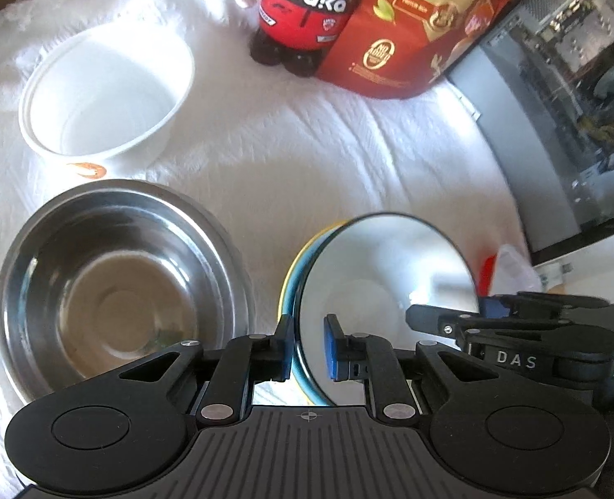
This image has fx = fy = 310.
Question: Could you figure out which of the point at <273, 316> and the point at <538, 213> is farther away? Answer in a sentence.
Answer: I think the point at <538, 213>.

Question: Could you figure out which of the point at <452, 295> and the point at <153, 81> is farther away? Answer in a sentence.
Answer: I think the point at <153, 81>.

Question: Could you figure out which of the point at <302, 121> and the point at <450, 208> is farther away? Answer in a sentence.
Answer: I think the point at <450, 208>.

Question: If you measured straight from the point at <153, 81> to the point at <302, 121> with a ruler, what would you get? Use centimetres. No need to be exact. Tell me briefly.
Answer: About 17 centimeters apart.

Question: How distant is the point at <538, 213> from the point at <273, 316>? Use centimetres. No need to be exact. Tell me briefly.
Answer: Estimated: 38 centimeters.

